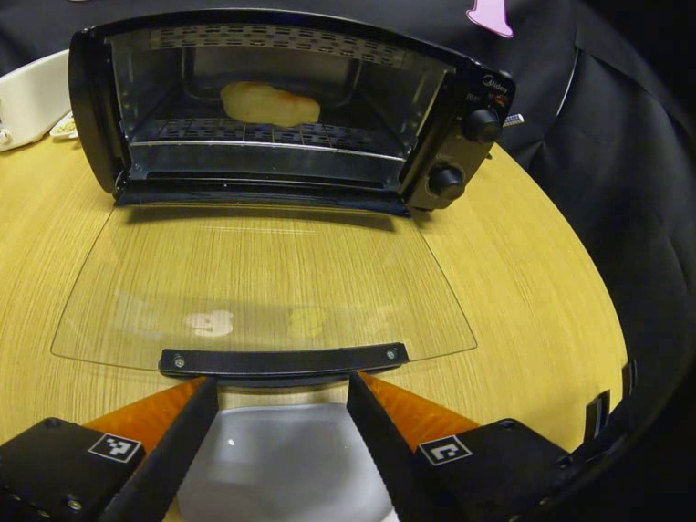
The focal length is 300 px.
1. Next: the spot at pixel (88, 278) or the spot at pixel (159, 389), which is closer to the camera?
The spot at pixel (159, 389)
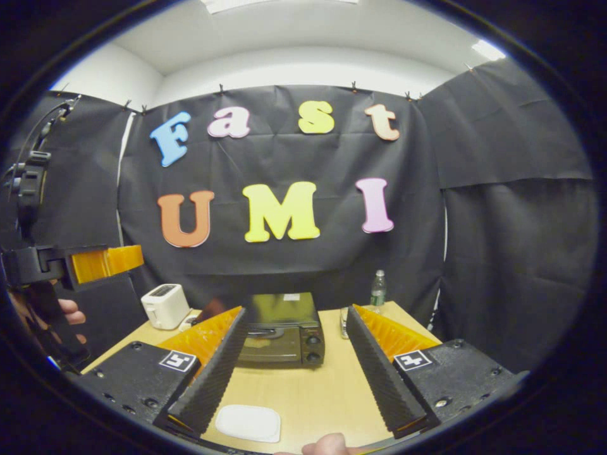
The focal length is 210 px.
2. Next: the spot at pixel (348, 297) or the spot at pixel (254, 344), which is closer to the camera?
The spot at pixel (254, 344)
